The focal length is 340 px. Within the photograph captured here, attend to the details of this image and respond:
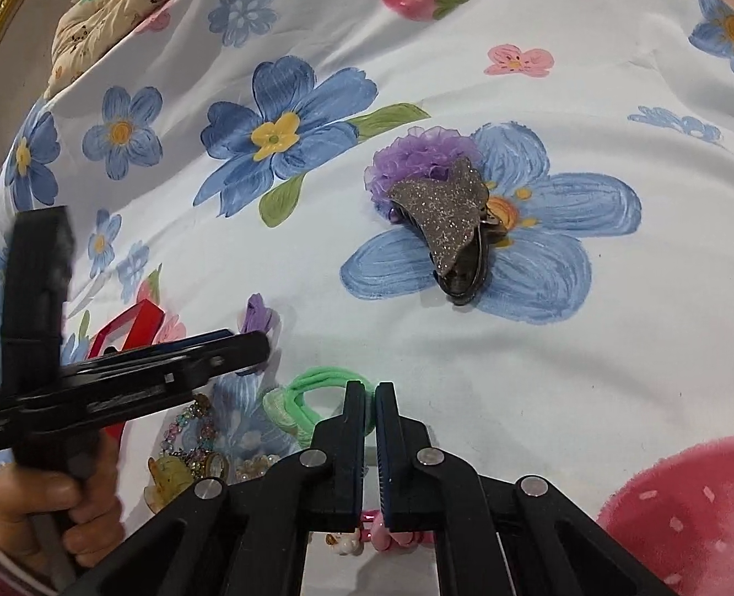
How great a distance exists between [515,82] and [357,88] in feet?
0.624

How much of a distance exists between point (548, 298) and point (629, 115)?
0.204 metres

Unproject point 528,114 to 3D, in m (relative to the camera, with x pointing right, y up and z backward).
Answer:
(0.129, 0.147, -0.221)

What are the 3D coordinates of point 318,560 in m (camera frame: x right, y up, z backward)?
(-0.021, -0.116, -0.117)

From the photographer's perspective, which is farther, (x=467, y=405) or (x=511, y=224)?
(x=511, y=224)

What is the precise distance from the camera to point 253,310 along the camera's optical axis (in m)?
0.218

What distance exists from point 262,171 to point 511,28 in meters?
0.351

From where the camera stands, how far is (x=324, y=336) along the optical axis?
0.191m

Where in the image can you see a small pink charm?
[386, 534]

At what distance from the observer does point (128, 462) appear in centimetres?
22.2

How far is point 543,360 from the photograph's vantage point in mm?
126

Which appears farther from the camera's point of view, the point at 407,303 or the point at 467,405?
the point at 407,303

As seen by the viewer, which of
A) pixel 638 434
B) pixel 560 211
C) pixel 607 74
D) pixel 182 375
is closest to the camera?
pixel 638 434

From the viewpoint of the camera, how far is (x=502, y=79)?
0.886 ft

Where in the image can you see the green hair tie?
(314, 394)

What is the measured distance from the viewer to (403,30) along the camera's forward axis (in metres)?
0.334

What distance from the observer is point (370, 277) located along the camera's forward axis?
0.198m

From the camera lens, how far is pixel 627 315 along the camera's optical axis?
4.58 inches

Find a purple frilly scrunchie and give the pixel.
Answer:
[414,151]

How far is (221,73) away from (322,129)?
21.1cm
